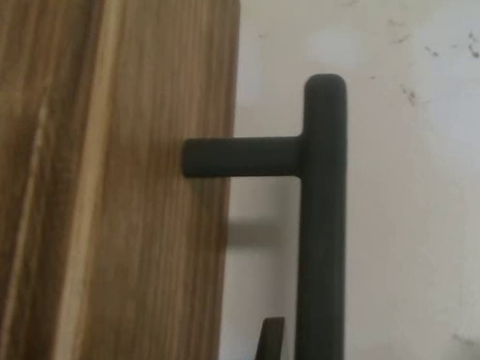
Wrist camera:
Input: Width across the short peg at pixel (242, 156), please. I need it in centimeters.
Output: The short peg at pixel (242, 156): about 1.3 cm.
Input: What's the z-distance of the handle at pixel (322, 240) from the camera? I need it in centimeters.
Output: The handle at pixel (322, 240) sits about 17.7 cm away.
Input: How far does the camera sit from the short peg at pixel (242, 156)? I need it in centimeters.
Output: About 19.4 cm from the camera.
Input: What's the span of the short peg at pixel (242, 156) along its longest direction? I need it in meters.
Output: around 0.040 m
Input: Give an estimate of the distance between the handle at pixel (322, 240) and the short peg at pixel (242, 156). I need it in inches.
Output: 1.7 in
